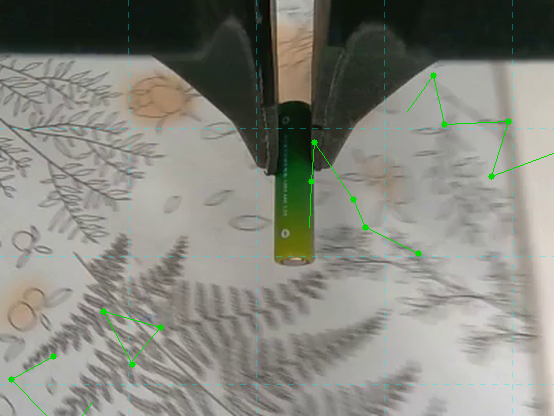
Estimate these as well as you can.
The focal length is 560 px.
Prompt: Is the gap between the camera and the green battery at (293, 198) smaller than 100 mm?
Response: no

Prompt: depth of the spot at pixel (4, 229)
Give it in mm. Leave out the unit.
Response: 180

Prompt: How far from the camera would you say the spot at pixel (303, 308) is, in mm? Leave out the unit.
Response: 170

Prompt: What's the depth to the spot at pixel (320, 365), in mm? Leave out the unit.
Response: 165

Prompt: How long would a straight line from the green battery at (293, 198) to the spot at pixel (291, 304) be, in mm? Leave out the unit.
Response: 46

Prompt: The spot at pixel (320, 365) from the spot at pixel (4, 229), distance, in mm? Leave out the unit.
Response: 109

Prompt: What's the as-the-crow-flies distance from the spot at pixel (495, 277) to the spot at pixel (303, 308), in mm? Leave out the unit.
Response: 61

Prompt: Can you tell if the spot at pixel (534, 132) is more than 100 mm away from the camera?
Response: yes

